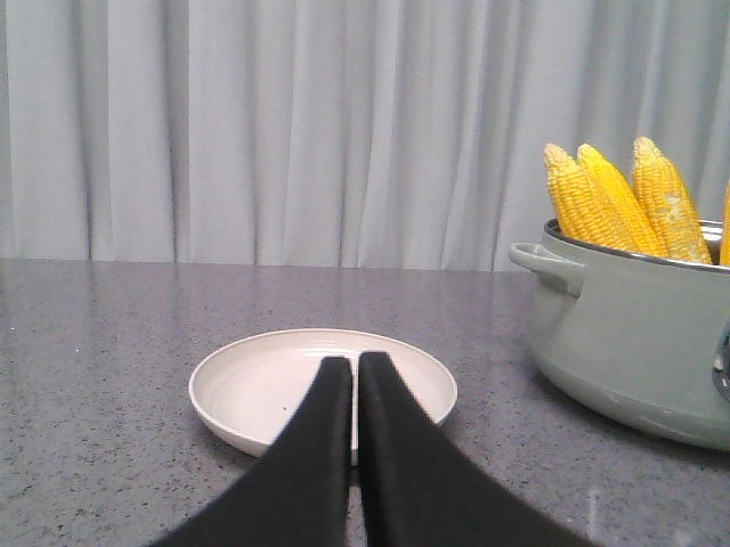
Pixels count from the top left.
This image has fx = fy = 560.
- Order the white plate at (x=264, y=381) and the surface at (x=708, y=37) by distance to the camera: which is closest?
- Closer: the white plate at (x=264, y=381)
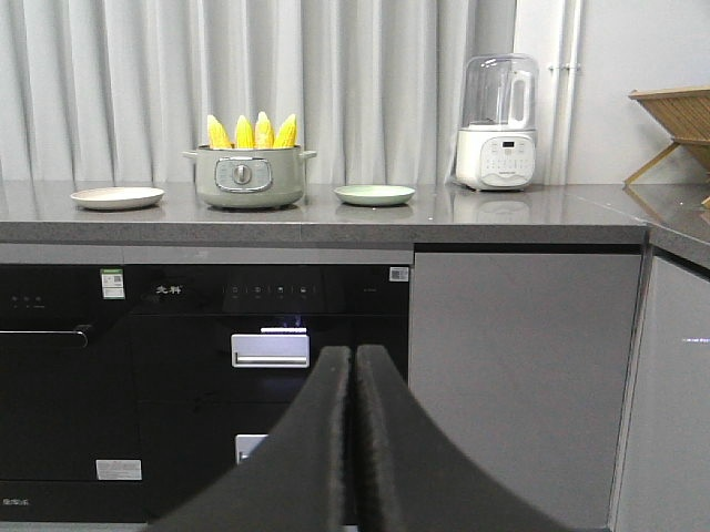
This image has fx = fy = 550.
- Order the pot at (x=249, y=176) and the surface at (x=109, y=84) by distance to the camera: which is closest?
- Closer: the pot at (x=249, y=176)
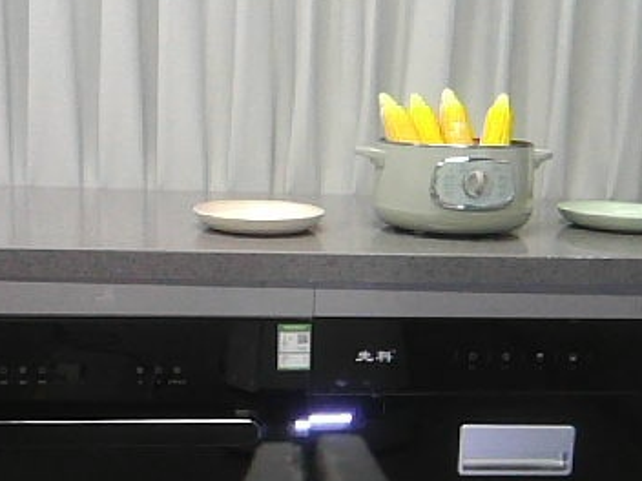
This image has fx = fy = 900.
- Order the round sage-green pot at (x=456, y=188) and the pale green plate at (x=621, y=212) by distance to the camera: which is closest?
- Closer: the round sage-green pot
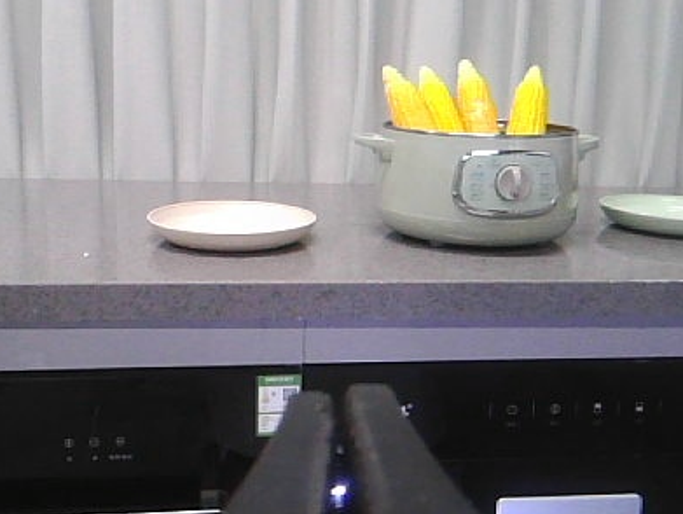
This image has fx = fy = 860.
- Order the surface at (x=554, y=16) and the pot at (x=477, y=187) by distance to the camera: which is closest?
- Closer: the pot at (x=477, y=187)
